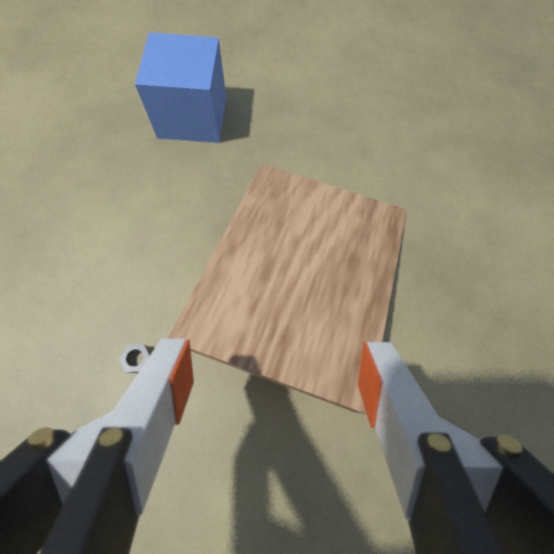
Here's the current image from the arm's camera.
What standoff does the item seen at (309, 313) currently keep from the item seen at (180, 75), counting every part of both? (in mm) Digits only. 31
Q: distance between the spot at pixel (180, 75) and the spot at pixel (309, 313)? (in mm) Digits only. 143
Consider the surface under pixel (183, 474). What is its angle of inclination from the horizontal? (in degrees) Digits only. 0
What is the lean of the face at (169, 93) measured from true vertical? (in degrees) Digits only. 0
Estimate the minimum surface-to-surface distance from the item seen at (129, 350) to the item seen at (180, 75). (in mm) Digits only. 130
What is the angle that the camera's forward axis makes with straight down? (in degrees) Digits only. 20
